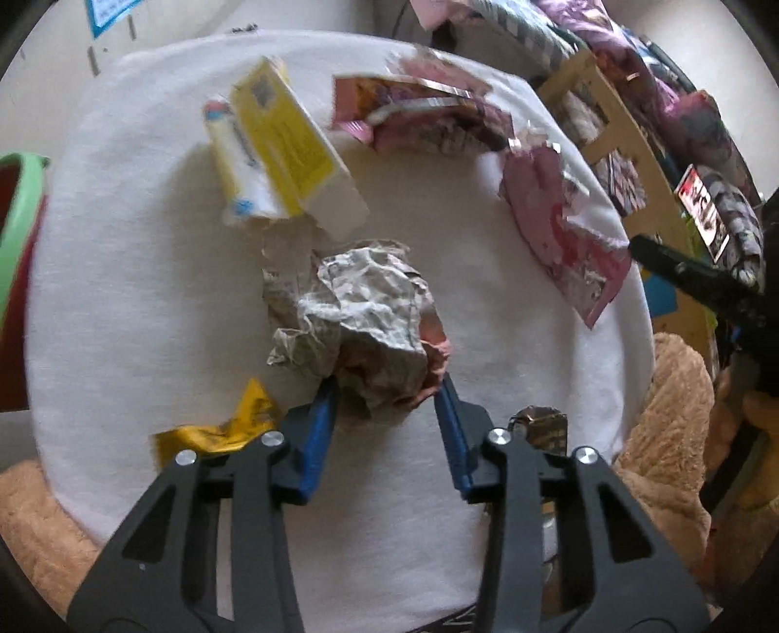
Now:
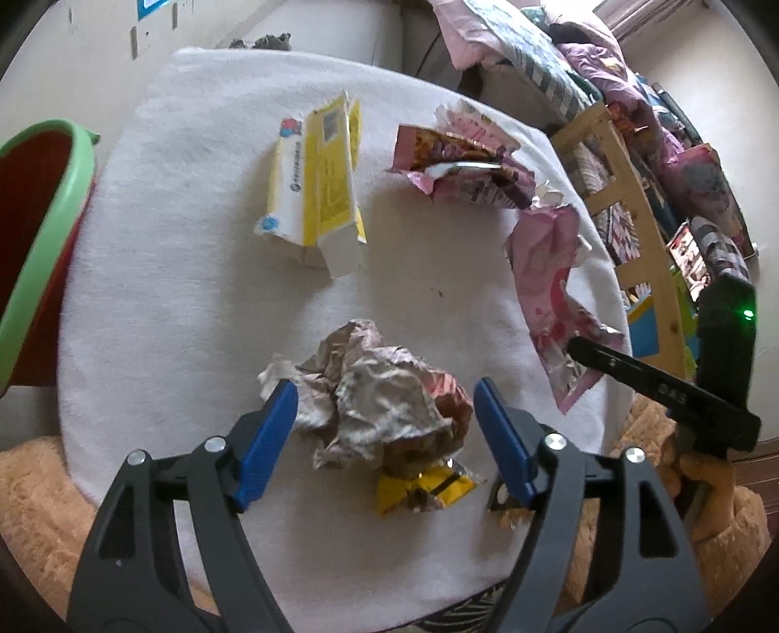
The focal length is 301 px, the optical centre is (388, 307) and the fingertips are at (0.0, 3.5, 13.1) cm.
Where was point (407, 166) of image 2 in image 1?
[349, 118]
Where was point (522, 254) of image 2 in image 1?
[518, 198]
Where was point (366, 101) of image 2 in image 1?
[307, 64]
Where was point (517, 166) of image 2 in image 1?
[485, 104]
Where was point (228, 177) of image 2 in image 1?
[161, 171]
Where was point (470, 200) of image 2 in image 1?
[436, 150]
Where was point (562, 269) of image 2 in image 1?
[555, 205]
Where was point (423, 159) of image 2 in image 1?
[366, 109]
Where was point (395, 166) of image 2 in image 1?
[335, 121]
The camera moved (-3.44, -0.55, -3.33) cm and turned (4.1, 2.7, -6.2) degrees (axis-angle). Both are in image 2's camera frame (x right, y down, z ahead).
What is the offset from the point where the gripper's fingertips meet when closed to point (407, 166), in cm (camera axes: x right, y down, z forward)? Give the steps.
Same point in image 1: (349, 118)
Lens distortion: too large to triangulate
Depth ~ 20.3 cm
Right of the camera ~ 1.4 cm
Down from the camera ~ -10.3 cm
From the fingertips = (right, down, depth) - fingertips = (1.4, -10.3, 20.3) - (0.0, 3.5, 13.1) = (1.4, -13.8, 7.2) cm
If I closed now, would that point be between the fingertips? no
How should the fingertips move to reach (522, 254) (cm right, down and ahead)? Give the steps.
Same point in image 1: (518, 198)
Lens distortion: too large to triangulate
Depth ~ 20.1 cm
Right of the camera ~ 9.8 cm
Down from the camera ~ -3.8 cm
From the fingertips = (right, down, depth) - fingertips = (9.8, -3.8, 20.1) - (0.0, 3.5, 13.1) = (9.8, -7.3, 7.0) cm
If I closed now, would that point be between the fingertips? no
